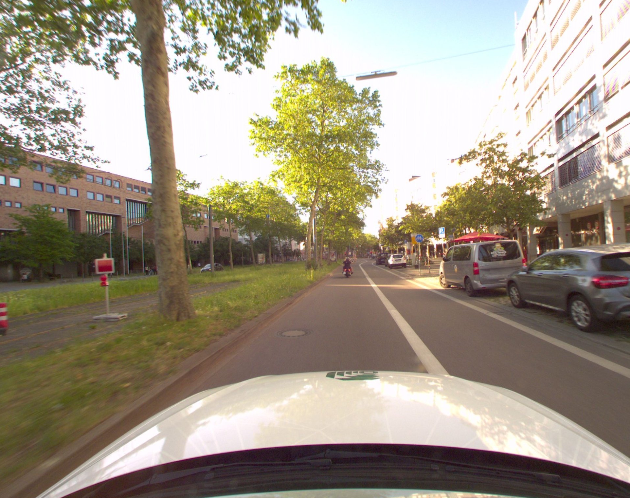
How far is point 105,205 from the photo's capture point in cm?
6854

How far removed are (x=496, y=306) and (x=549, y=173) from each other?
20458 millimetres

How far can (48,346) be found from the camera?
733 centimetres

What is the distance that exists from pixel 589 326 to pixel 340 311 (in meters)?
5.61

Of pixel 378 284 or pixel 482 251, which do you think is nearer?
pixel 482 251

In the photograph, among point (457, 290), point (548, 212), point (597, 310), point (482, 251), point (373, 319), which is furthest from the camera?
point (548, 212)

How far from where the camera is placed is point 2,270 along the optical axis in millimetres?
55868

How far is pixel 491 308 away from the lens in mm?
8400

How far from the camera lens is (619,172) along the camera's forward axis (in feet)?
47.2

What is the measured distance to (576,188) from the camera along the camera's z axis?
18720 millimetres

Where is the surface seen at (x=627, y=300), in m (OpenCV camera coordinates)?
(5.07, 0.82, 4.61)

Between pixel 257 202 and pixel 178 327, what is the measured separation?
46.4 metres

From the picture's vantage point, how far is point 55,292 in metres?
16.7

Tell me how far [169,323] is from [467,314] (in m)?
6.76

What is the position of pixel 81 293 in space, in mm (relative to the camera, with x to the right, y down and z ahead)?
(-11314, 2180, 16917)

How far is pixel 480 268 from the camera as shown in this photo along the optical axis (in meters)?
10.1

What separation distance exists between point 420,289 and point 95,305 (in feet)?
46.3

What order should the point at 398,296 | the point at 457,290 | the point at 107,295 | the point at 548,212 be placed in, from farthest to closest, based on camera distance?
1. the point at 548,212
2. the point at 107,295
3. the point at 457,290
4. the point at 398,296

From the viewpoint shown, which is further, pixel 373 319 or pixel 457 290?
pixel 457 290

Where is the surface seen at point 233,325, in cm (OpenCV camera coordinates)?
(-157, 152, 655)

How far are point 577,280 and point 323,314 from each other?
18.7 ft

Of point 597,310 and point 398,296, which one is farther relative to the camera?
point 398,296

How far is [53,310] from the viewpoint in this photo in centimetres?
1322
